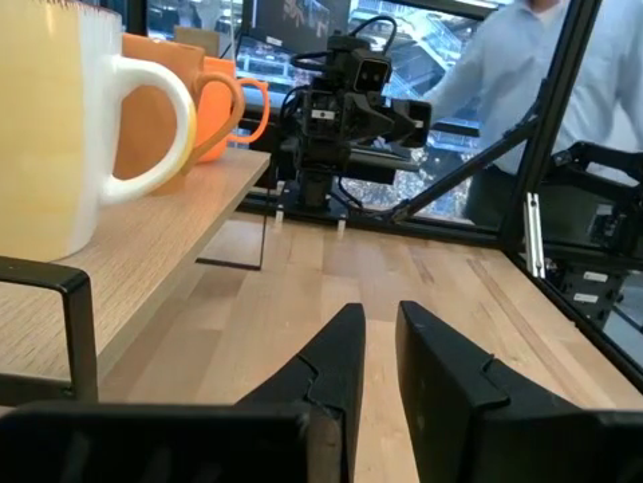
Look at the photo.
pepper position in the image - pepper not found
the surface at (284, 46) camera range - 1024mm
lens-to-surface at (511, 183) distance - 795mm
